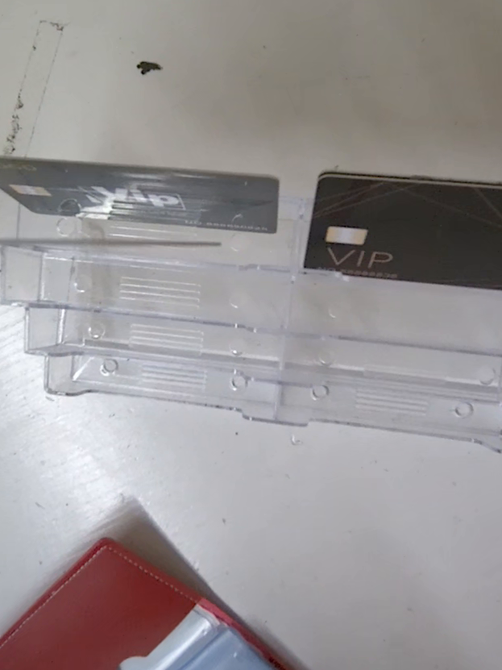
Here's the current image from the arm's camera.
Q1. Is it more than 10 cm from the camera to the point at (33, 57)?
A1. Yes

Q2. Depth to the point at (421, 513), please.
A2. 28.3 cm

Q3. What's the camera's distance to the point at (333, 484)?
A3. 28.3 cm

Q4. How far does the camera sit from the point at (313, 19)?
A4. 23.2 cm

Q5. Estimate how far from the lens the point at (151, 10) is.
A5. 23.4 cm

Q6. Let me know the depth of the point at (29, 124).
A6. 25.0 cm

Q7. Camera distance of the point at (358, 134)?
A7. 24.3 cm

